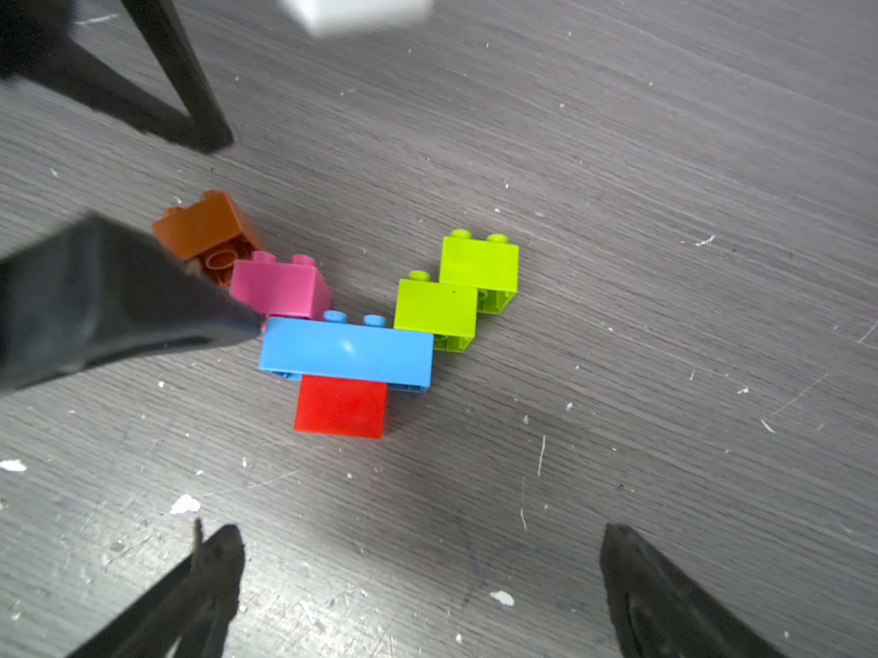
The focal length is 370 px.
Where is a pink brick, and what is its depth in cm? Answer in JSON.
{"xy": [282, 289], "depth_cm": 13.6}
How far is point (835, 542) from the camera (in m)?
0.16
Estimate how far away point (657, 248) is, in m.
0.18
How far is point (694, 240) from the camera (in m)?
0.18
